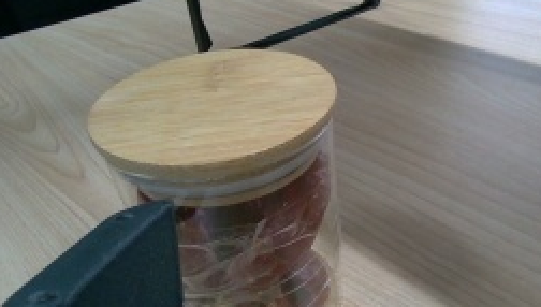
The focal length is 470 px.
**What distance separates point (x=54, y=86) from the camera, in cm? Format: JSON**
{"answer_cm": 38.3}

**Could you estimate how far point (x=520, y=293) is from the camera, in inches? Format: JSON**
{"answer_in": 6.3}

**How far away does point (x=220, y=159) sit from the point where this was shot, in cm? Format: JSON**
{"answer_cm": 10.8}

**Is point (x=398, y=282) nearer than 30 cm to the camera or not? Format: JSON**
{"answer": true}

